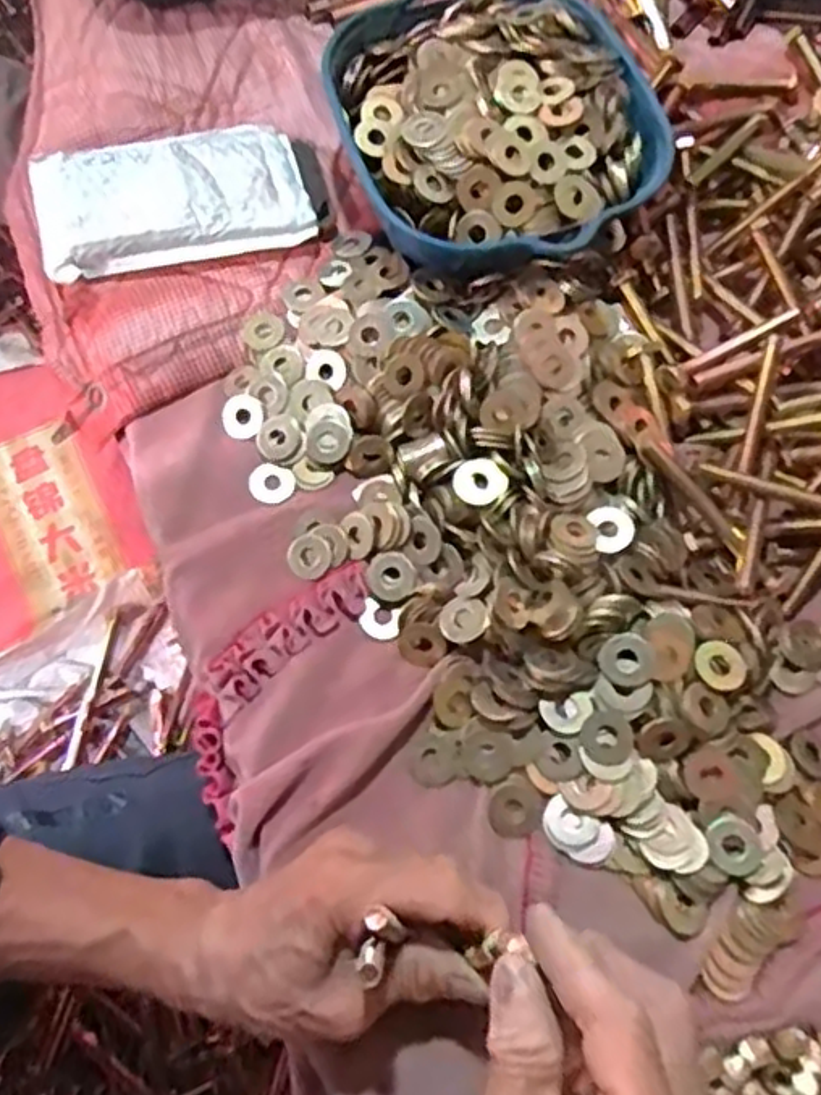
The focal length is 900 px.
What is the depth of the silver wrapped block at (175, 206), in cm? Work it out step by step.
Edges: (36, 224), (319, 176)
True size ≈ 17.8 cm
Apparent size = √((319 − 36)² + (224 − 176)²) = 287 px
Depth = focal length × true size ÷ apparent size = 900 × 17.8 ÷ 287 = 55.8 cm
